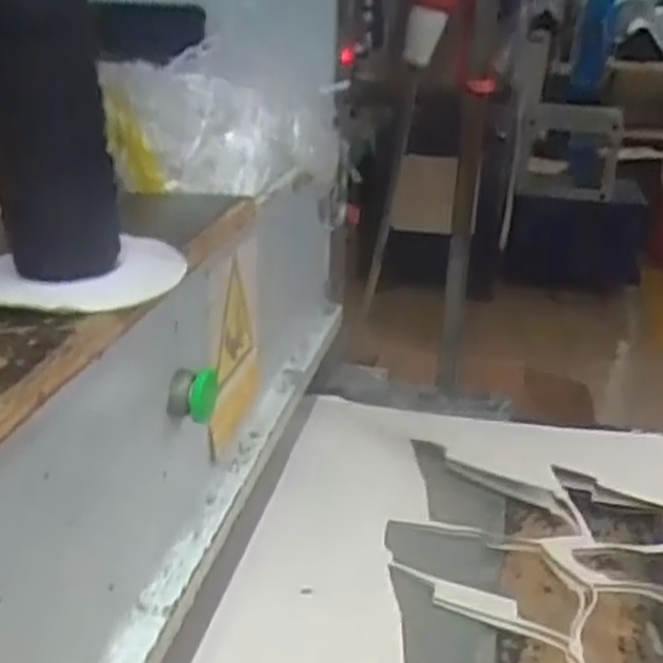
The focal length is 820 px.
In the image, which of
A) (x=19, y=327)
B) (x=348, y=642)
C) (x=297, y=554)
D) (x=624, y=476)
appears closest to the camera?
(x=19, y=327)

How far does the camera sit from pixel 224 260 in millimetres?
659

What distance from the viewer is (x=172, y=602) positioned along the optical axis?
550 millimetres

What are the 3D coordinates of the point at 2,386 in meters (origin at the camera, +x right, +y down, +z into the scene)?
(-0.150, 0.025, 0.372)

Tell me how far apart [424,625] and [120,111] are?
0.53m

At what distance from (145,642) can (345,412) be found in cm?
50.4

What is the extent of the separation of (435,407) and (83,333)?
0.66 m

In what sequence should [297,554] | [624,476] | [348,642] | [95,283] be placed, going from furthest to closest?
1. [624,476]
2. [297,554]
3. [348,642]
4. [95,283]

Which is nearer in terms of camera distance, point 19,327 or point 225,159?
point 19,327

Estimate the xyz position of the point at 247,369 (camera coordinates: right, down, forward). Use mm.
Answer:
(-77, 36, 752)

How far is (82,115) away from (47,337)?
12.5 centimetres

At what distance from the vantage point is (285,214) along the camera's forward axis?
33.30 inches

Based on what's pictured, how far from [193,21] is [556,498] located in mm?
758

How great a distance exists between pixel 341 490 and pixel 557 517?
0.22m

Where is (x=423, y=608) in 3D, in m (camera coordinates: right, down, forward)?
(0.080, 0.240, 0.694)

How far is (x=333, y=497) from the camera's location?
0.82 metres

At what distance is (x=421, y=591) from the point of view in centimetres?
71.2

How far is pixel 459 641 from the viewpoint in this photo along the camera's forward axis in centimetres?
65.9

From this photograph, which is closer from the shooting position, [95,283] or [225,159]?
[95,283]

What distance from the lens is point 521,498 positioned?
2.701 ft

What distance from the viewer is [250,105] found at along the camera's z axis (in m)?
0.83

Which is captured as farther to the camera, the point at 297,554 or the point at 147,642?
the point at 297,554

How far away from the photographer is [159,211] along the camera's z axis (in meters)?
0.73
